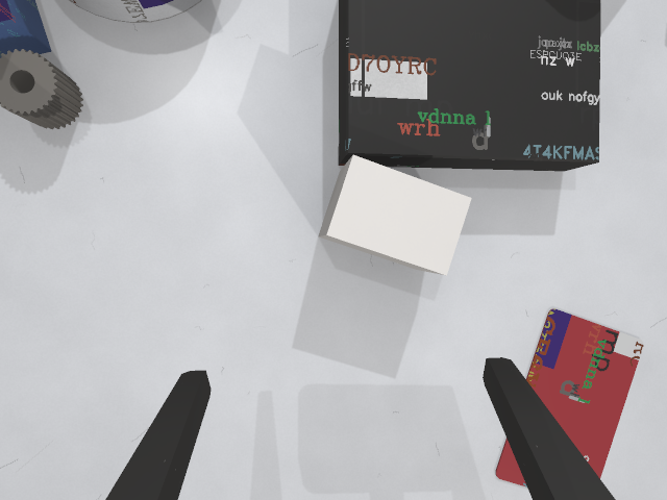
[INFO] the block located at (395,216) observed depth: 6.1 inches.
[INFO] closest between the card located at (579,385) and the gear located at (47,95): The gear.
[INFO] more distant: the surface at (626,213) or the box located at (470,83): The surface at (626,213).
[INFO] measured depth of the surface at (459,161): 7.0 inches.
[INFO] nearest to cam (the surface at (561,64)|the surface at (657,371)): The surface at (561,64).
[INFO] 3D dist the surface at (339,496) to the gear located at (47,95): 8.1 inches.
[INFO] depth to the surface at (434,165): 7.3 inches.
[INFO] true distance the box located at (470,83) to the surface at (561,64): 1.6 inches.
